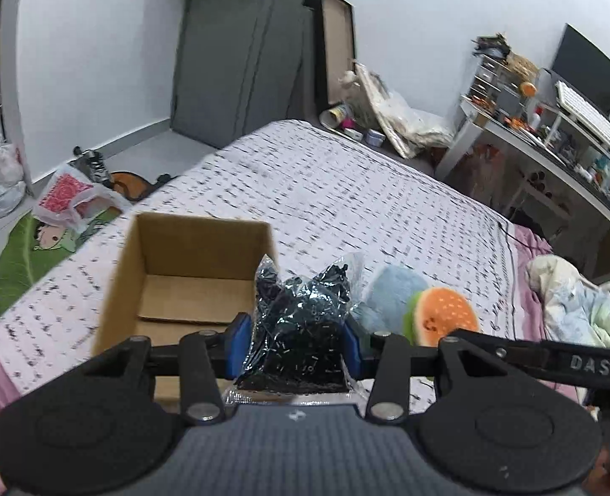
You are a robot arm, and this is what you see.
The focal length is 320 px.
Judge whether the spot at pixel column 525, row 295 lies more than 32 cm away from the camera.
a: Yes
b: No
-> a: Yes
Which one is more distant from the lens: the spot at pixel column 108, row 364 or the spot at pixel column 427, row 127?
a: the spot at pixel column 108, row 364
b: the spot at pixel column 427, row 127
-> b: the spot at pixel column 427, row 127
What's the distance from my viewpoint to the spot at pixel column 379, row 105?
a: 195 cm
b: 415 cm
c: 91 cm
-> c: 91 cm
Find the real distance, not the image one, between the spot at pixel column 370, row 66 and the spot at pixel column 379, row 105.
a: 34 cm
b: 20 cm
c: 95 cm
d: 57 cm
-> a: 34 cm
